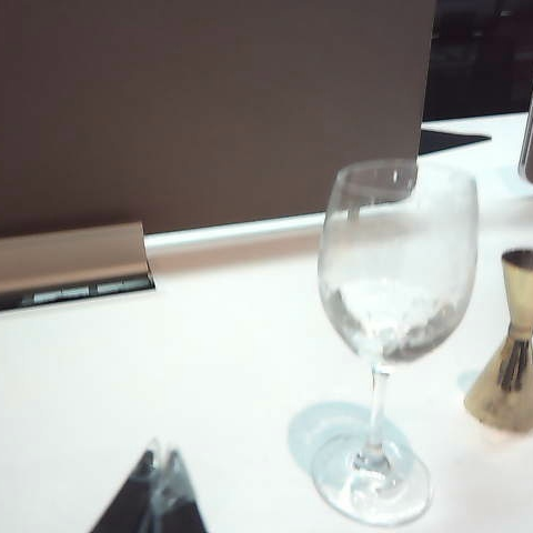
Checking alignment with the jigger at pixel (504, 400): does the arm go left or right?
right
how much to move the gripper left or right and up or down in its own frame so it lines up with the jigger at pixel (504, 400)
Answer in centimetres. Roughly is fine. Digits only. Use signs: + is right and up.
[22, -18]
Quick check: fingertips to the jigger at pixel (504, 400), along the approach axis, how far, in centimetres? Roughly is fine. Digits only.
21
